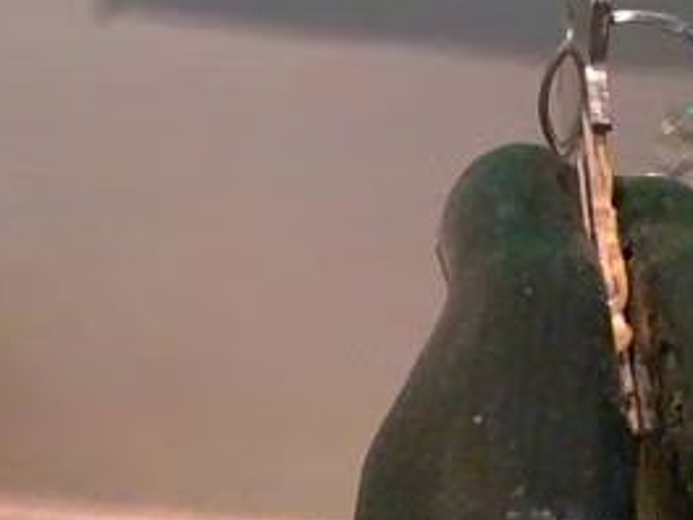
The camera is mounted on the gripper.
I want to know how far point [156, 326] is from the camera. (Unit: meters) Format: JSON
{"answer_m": 0.833}

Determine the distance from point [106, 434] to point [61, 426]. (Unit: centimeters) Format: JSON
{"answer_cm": 3.7}

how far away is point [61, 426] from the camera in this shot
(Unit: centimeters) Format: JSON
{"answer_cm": 92.3}

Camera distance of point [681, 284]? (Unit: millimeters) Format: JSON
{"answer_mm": 69}

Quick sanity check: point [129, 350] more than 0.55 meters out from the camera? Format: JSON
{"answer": true}

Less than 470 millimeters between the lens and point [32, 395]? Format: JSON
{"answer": false}

